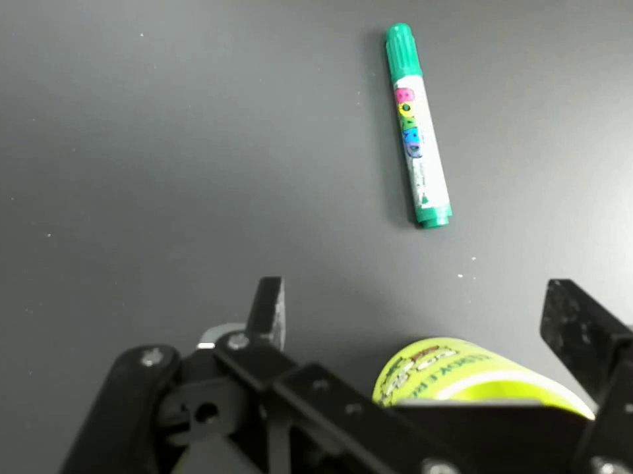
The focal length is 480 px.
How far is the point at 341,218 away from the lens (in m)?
0.286

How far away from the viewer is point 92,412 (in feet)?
0.301

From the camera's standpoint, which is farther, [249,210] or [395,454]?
[249,210]

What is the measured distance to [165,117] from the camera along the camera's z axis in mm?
290

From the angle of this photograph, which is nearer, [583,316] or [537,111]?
[583,316]

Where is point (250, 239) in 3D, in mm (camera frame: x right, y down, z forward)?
(-39, 1, 286)

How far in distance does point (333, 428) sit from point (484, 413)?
3.2 centimetres

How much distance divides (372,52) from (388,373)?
0.188m

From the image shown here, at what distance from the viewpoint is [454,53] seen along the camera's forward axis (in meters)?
0.291

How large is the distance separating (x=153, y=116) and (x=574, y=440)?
0.891 ft

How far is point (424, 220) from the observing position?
0.915ft

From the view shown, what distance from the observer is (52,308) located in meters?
0.285

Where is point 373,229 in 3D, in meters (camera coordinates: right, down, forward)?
(0.034, -0.004, 0.286)

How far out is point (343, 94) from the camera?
0.290m

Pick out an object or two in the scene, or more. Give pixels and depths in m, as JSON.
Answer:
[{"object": "marker", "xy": [419, 145], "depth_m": 0.277}]

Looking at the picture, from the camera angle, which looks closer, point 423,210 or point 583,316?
point 583,316

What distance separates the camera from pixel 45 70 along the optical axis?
29.1 centimetres

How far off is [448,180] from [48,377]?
0.261m
